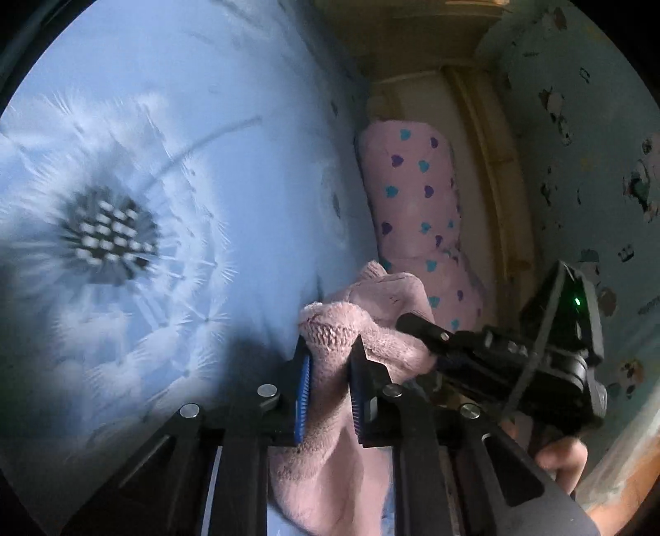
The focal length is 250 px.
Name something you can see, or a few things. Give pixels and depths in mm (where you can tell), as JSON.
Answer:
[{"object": "pink knitted garment", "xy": [330, 454]}, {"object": "wooden headboard", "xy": [487, 165], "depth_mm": 1083}]

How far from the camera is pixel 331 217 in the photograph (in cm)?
36.7

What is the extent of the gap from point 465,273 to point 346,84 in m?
0.978

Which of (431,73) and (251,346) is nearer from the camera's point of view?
(251,346)

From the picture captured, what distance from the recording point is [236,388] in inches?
5.02

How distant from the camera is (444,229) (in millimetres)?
818

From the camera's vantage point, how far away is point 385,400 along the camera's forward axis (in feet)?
0.246

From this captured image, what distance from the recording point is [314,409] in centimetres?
10.5

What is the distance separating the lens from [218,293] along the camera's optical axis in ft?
0.428

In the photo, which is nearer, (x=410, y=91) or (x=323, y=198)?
(x=323, y=198)

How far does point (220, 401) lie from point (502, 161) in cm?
153.2

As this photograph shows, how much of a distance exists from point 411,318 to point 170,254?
17.9 cm

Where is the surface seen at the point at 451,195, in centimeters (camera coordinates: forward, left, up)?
(82.8, -45.0, 29.6)

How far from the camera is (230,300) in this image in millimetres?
140

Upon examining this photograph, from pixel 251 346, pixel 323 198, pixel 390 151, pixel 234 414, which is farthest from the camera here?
pixel 390 151

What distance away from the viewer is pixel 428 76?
3.502 ft

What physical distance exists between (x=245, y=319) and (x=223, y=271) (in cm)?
3.4

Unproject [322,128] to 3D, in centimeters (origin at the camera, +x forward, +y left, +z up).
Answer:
(41.1, 1.3, 27.1)
